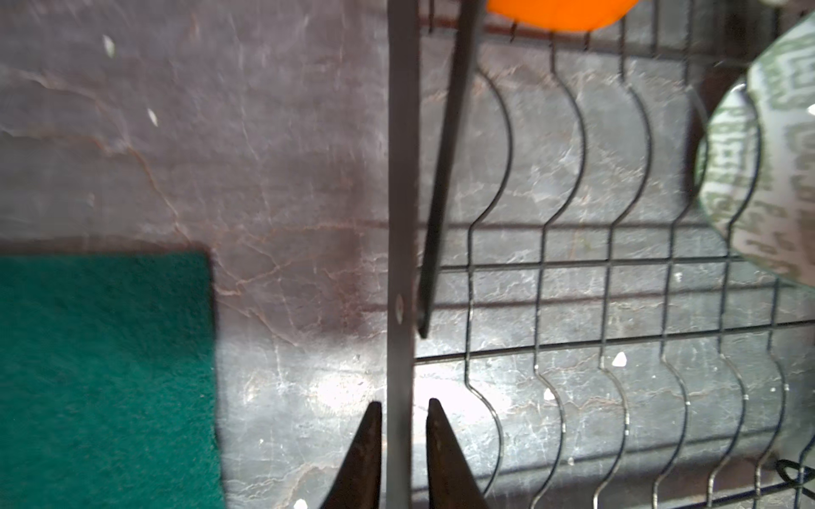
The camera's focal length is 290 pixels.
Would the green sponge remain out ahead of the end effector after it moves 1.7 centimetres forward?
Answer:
yes
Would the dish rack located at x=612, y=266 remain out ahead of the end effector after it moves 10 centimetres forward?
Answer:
no
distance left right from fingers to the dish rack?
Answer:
right by 12.0 centimetres
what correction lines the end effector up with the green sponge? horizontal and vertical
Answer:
left by 12.1 centimetres, up by 0.7 centimetres
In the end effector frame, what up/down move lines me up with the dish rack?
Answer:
up by 0.9 centimetres
